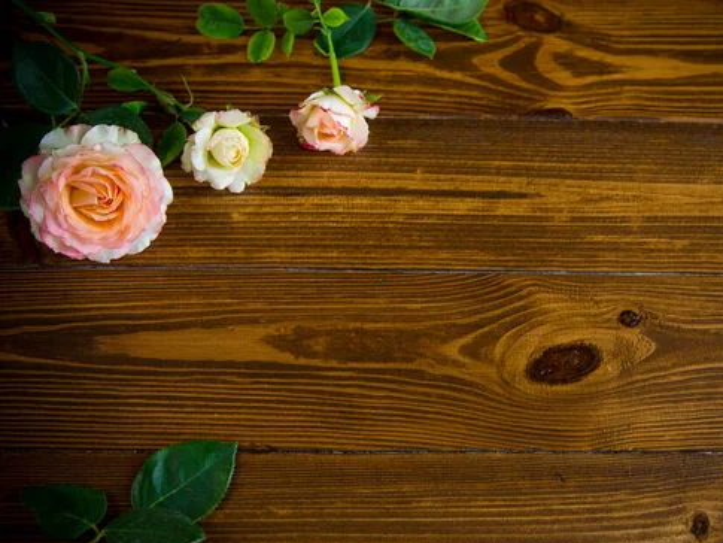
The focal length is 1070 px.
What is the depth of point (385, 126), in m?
0.64
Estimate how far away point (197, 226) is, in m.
0.62
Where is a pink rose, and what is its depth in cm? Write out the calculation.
Pixel: (94, 193)
Endpoints: (23, 173), (164, 211)
Size in the image = sqrt((164 - 23)**2 + (211 - 173)**2) = 146 px
Actual size ~ 7.5 cm
Distance from the camera = focal length * actual size / size in the image = 1070 * 7.5 / 146 = 55.0 cm
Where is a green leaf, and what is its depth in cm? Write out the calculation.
Pixel: (185, 478)
Endpoints: (131, 496), (234, 461)
Size in the image = sqrt((234 - 131)**2 + (496 - 461)**2) = 109 px
Actual size ~ 6.1 cm
Distance from the camera = focal length * actual size / size in the image = 1070 * 6.1 / 109 = 59.9 cm
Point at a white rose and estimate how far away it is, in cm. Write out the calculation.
Pixel: (227, 149)
Endpoints: (184, 152), (272, 146)
Size in the image = sqrt((272 - 184)**2 + (152 - 146)**2) = 88 px
Actual size ~ 4.8 cm
Distance from the camera = focal length * actual size / size in the image = 1070 * 4.8 / 88 = 58.4 cm
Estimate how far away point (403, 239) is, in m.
0.63
